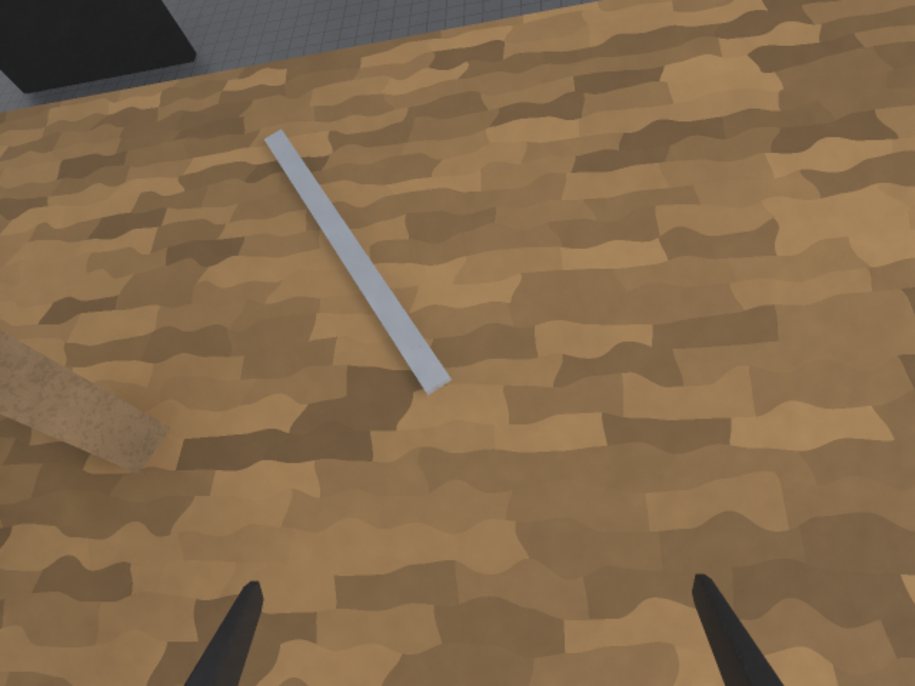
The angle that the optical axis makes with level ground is 59°.
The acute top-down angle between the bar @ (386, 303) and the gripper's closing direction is 60°.
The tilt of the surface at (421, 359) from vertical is 90°.
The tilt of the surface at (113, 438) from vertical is 0°.
